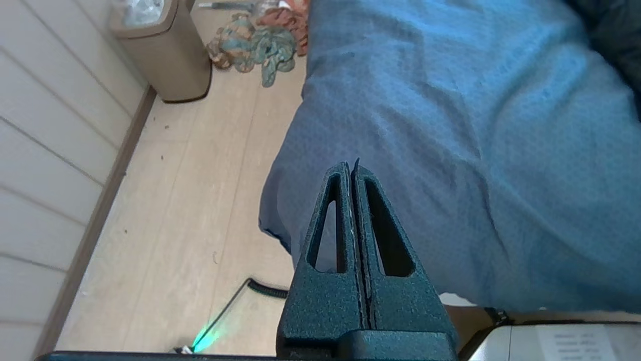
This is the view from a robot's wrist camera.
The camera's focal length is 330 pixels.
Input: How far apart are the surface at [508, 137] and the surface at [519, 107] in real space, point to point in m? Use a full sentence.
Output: A string stretched from the surface at [508, 137] to the surface at [519, 107] would measure 0.033 m.
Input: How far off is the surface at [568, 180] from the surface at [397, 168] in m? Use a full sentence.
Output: As the crow flies, the surface at [397, 168] to the surface at [568, 180] is 0.149 m.
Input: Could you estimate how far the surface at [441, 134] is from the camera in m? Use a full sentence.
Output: Seen from the camera, the surface at [441, 134] lies at a depth of 0.291 m.
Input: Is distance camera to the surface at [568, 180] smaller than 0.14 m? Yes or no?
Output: no
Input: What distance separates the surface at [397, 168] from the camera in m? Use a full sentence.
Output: The surface at [397, 168] sits 0.292 m from the camera.
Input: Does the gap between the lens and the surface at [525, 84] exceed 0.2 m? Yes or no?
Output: yes
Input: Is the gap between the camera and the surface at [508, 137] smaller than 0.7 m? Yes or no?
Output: yes
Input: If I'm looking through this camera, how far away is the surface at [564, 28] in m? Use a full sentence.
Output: The distance from the camera to the surface at [564, 28] is 0.323 m.
